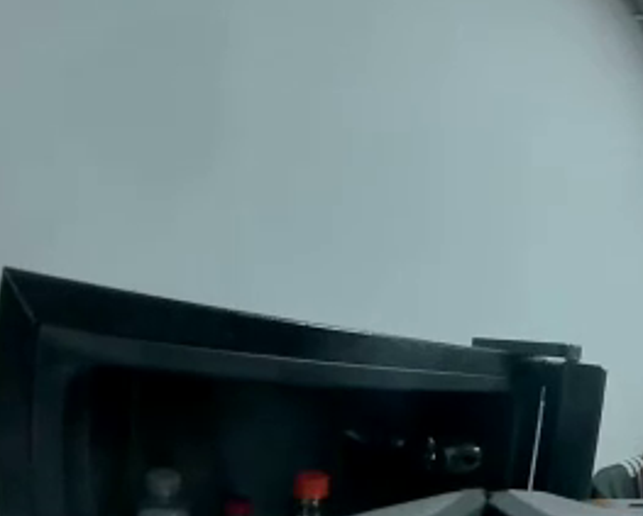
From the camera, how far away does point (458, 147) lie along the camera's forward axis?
0.75 meters

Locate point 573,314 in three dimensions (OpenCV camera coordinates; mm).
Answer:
(689, 146, 857)

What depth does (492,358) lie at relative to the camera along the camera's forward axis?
26.2cm

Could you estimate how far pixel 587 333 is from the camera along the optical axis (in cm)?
88.0

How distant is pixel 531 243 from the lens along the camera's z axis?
81.3cm

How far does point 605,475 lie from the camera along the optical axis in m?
0.83

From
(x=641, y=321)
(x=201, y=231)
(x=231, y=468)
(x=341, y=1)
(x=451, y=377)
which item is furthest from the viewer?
(x=641, y=321)

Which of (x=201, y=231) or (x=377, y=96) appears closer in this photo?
(x=201, y=231)

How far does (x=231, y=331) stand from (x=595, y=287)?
1.12 m

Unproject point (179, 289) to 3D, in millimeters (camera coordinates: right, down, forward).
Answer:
(-199, 40, 552)

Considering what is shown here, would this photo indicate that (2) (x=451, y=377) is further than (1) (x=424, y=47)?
No

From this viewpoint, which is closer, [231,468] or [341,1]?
[231,468]

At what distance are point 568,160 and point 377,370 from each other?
1013mm

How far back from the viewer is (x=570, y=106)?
3.050ft

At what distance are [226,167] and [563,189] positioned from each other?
847 millimetres

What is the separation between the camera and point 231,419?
445mm

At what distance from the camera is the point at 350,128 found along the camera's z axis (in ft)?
2.19

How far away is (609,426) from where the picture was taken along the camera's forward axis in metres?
0.90

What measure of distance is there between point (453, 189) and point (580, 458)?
607 millimetres

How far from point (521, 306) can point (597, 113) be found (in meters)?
0.79

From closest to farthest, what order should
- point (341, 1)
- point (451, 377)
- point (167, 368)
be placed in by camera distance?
point (167, 368)
point (451, 377)
point (341, 1)

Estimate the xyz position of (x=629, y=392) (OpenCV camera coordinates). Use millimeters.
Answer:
(1093, 488, 962)

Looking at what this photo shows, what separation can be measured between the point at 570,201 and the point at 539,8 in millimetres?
625
